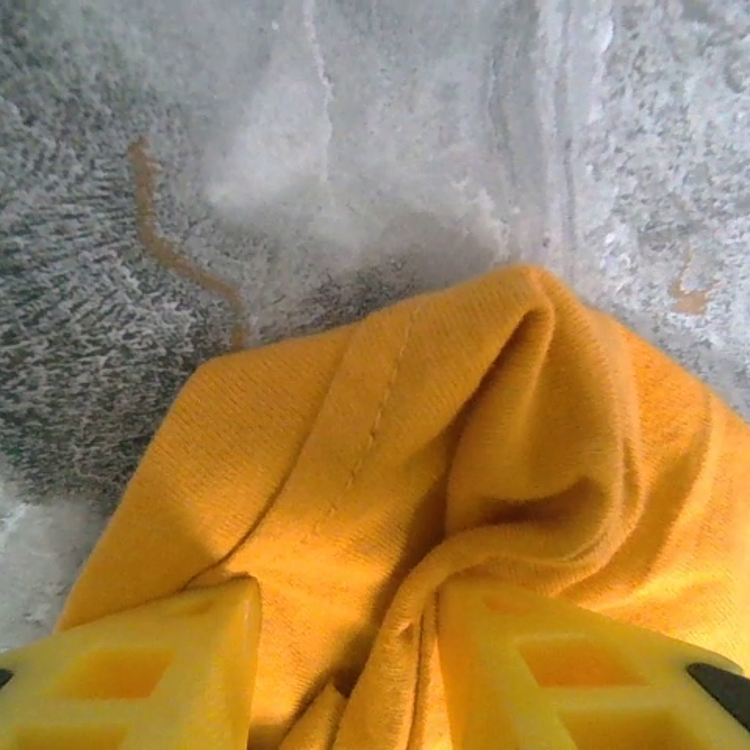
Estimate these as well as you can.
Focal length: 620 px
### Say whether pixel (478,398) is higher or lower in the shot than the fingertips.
Higher

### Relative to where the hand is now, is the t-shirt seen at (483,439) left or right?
Right

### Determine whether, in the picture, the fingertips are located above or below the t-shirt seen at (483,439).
Below

